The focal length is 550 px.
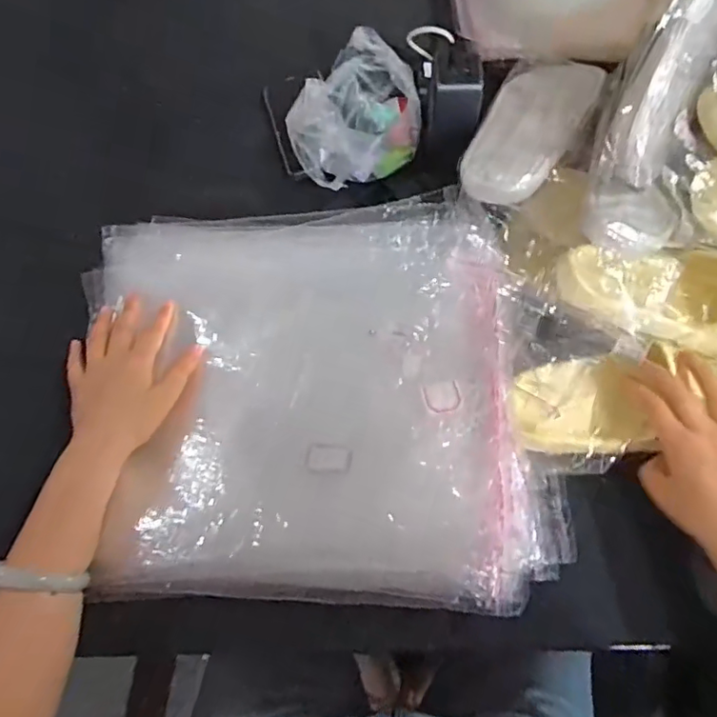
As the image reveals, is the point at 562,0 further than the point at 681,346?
Yes

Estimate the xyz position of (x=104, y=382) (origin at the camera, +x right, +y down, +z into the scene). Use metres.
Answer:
(-0.219, 0.020, 0.496)

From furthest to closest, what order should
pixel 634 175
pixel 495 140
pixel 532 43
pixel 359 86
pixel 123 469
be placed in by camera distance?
pixel 532 43, pixel 359 86, pixel 495 140, pixel 123 469, pixel 634 175

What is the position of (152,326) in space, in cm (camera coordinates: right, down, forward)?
(-19.3, -3.1, 53.4)

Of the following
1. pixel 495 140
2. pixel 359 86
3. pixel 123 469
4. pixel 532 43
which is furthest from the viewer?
pixel 532 43

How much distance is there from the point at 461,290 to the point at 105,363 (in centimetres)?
32.7

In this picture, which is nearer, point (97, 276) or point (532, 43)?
point (97, 276)

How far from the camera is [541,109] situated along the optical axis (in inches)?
21.72

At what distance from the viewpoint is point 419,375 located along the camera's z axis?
49.0 centimetres

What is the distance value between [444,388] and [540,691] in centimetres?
35.2

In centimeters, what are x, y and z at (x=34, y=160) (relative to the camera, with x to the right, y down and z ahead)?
(-67.6, -41.7, 118.0)

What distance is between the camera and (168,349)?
1.764 feet

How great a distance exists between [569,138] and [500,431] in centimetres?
30.6

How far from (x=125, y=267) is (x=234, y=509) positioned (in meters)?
0.272

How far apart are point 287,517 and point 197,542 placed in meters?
0.070

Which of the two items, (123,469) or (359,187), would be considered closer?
(123,469)

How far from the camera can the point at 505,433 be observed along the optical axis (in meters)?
0.447

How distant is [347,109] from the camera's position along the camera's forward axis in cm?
62.1

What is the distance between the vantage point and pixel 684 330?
0.438m

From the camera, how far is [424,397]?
18.86 inches

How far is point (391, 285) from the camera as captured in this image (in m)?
0.520

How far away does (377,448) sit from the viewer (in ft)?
1.545

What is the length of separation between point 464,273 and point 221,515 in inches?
11.60
